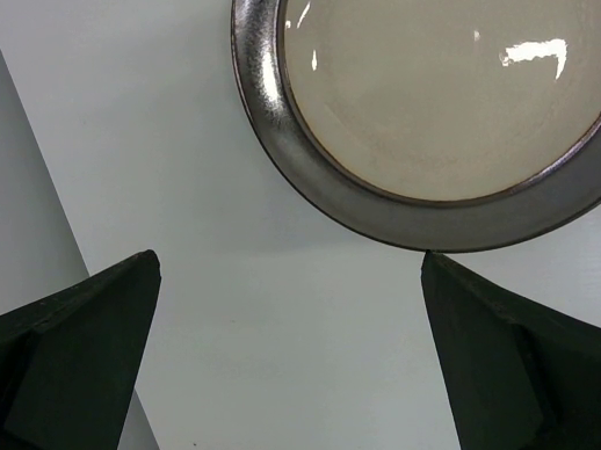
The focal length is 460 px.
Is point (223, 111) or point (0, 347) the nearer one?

It's point (0, 347).

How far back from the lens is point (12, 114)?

It's roughly 37.5 centimeters from the lens.

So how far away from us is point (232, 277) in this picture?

Somewhere near 34.2 centimeters.

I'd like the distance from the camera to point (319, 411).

36.4 centimeters or so.

